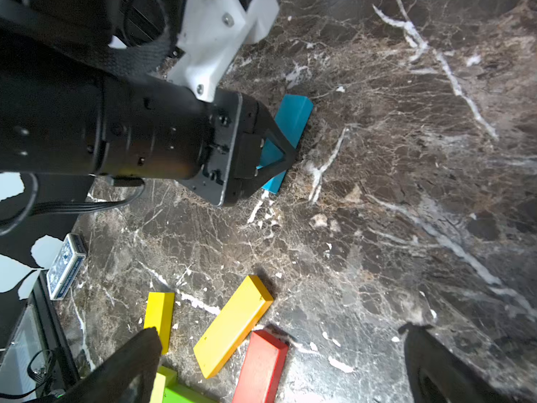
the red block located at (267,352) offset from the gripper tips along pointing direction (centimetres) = 6.1
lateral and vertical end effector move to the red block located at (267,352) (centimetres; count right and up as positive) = [-0.9, -10.0]
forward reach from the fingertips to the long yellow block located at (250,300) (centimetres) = 9.2
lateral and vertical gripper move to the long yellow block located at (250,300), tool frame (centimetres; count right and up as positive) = [-2.5, -8.1]
